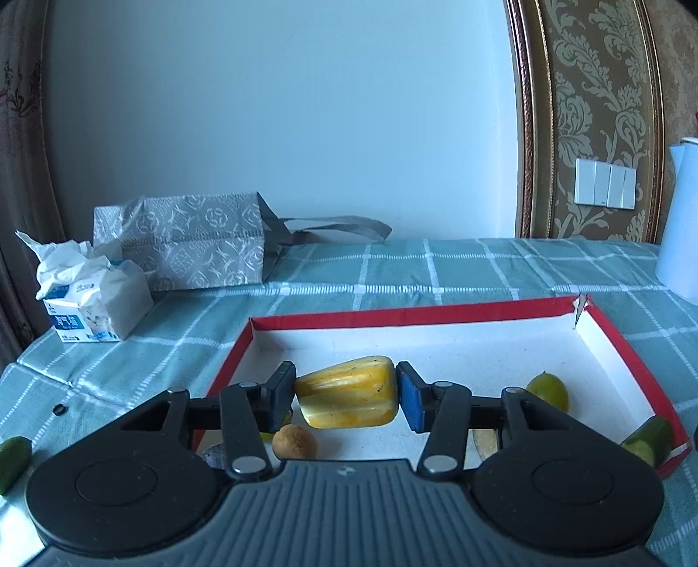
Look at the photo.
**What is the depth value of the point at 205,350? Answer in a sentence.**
The distance between the camera and the point at 205,350 comes out to 29.7 cm.

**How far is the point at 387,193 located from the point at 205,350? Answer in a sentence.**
Taking depth into account, the point at 387,193 and the point at 205,350 are 47.4 cm apart.

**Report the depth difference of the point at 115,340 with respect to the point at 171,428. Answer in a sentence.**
Along the optical axis, the point at 115,340 is offset behind the point at 171,428 by 24.9 cm.

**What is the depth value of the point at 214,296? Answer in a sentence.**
The point at 214,296 lies at roughly 39.8 cm from the camera.

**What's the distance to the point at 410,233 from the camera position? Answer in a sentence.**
Measured from the camera, the point at 410,233 is 66.1 cm away.

